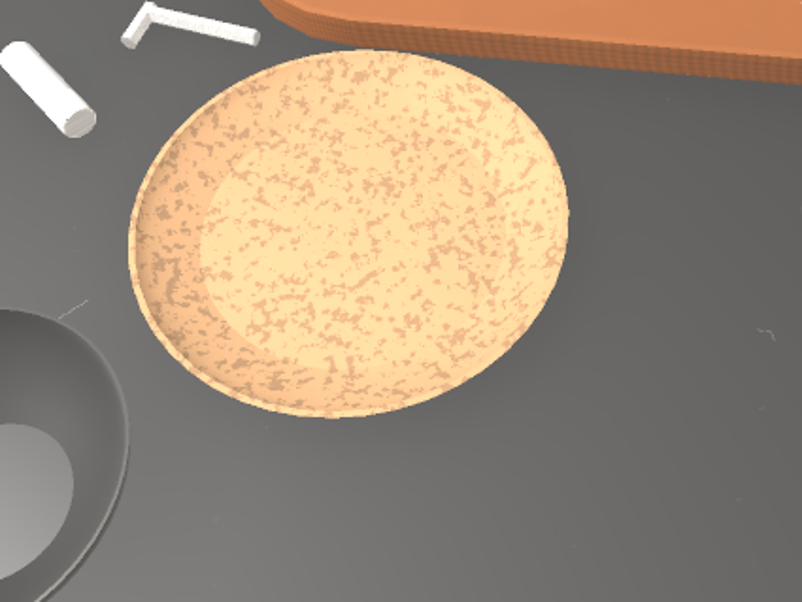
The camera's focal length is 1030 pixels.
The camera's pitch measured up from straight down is 29°.
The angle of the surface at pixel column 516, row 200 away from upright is 65°.
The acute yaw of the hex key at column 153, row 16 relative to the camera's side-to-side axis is 20°.
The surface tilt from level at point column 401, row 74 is 32°.
